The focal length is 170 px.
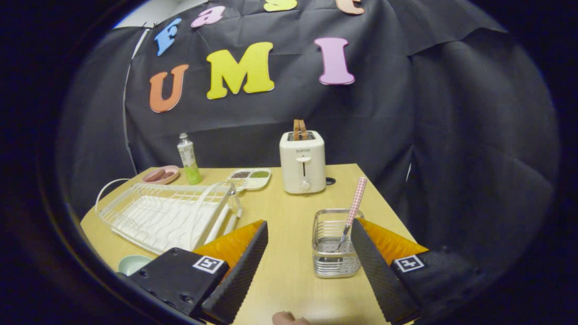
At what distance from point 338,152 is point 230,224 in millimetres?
587

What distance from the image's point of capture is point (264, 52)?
0.614m

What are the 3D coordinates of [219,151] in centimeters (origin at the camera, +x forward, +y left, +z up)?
(78.8, 34.8, 5.6)

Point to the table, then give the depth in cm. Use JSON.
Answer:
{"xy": [285, 210], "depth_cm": 40.2}

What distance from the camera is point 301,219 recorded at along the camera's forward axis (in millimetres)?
358

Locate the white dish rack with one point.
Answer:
(168,215)

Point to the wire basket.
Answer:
(335,244)

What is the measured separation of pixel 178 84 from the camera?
2.198 feet

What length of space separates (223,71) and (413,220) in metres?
1.317

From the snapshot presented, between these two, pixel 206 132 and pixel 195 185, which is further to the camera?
pixel 206 132

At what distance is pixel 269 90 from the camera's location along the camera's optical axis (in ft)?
2.230

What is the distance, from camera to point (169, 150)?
80.0 cm

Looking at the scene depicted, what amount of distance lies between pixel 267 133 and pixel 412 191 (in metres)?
0.824

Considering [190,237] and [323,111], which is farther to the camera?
[323,111]

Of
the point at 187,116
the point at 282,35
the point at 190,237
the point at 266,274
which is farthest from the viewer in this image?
the point at 187,116

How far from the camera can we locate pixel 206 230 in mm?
226

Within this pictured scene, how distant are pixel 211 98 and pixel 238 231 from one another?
787 mm

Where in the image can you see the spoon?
(353, 210)

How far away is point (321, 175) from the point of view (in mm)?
447

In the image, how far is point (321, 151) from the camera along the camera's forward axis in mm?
431

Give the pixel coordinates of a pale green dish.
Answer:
[132,263]

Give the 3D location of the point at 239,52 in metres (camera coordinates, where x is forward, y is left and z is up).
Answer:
(0.613, 0.264, 0.593)
